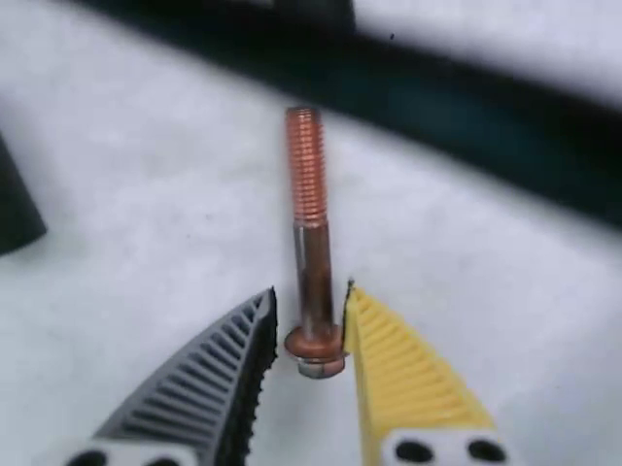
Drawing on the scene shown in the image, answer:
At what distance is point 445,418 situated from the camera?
3.34 inches

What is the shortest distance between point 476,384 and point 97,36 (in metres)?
0.17

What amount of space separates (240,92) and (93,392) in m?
0.10

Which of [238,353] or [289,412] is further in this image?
[289,412]

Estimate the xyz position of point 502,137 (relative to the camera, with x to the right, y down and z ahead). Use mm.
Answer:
(60, -31, 139)

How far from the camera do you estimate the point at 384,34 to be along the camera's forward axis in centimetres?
12.1

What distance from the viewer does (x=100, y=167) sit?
116mm

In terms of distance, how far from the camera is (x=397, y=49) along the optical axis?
0.403 feet

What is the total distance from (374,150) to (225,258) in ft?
0.18

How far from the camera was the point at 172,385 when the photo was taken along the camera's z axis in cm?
9.1

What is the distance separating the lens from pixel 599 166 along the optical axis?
150mm

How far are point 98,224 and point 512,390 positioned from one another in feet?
0.54

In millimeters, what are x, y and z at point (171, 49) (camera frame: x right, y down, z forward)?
(-35, -47, 111)

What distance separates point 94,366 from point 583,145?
0.566 ft

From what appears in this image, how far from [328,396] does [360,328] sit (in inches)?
2.31

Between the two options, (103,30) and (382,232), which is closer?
(103,30)

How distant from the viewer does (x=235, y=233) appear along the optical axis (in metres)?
0.13

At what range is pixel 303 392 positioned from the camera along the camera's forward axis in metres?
0.16

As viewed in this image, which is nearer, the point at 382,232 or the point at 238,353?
the point at 238,353

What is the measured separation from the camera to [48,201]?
0.382 feet

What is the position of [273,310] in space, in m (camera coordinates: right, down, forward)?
(-0.011, 0.021, 0.122)
